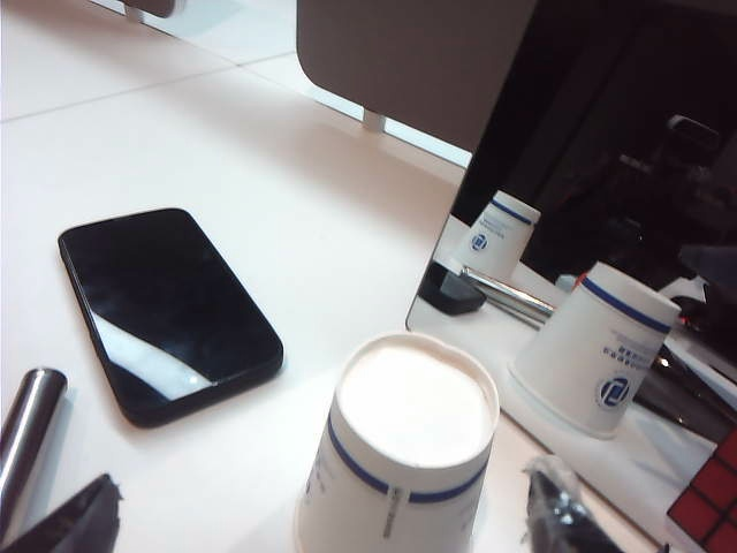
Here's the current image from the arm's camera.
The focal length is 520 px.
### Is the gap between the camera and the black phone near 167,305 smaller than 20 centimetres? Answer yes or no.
No

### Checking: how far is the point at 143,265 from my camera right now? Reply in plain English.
Its depth is about 30.9 centimetres.

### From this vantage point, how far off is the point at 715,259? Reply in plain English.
That's 21.1 centimetres.

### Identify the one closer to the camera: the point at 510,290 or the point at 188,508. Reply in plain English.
The nearer one is the point at 188,508.

